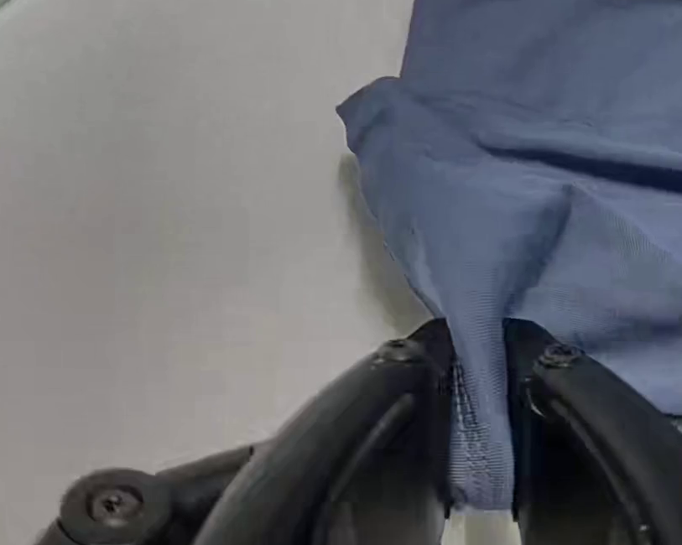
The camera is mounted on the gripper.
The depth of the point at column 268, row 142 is 222mm.
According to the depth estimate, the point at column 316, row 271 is 188mm from the camera.
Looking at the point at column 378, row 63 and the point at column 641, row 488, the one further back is the point at column 378, row 63.
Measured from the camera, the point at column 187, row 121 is 237mm away.
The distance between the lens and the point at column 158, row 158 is 227mm.
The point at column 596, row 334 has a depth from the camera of 141mm.
